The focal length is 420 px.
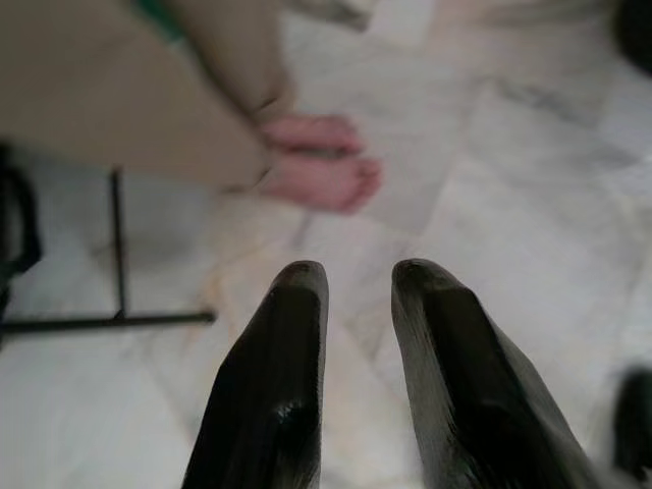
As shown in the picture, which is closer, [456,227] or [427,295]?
[427,295]

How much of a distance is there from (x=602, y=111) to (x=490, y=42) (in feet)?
0.820

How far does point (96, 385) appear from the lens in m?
0.801

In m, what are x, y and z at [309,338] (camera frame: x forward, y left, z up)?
(0.065, 0.003, -0.014)

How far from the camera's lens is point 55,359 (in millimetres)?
823

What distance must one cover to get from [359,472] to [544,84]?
30.54 inches

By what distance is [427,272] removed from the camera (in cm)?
8.6

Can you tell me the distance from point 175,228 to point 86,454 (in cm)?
45.8

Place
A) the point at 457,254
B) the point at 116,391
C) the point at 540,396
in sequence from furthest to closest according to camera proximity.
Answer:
the point at 116,391 > the point at 457,254 > the point at 540,396

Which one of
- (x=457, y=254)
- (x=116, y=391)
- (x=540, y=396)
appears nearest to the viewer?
(x=540, y=396)

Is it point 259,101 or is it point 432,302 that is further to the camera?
point 259,101

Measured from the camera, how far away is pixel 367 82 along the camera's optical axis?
80.5 centimetres

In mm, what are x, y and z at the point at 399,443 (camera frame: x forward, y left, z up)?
(646, -107, -305)

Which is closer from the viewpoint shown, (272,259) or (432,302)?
(432,302)

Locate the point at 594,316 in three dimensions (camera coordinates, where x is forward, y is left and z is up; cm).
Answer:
(64.5, -40.7, -10.8)

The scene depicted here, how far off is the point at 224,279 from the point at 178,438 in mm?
289

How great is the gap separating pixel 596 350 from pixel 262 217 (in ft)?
1.926

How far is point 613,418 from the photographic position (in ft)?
2.024

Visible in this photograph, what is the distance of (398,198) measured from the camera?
2.374 feet

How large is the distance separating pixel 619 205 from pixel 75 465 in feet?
3.551

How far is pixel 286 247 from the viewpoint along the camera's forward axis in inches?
29.46

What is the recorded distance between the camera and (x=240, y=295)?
0.755 meters

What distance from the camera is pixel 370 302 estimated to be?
693mm
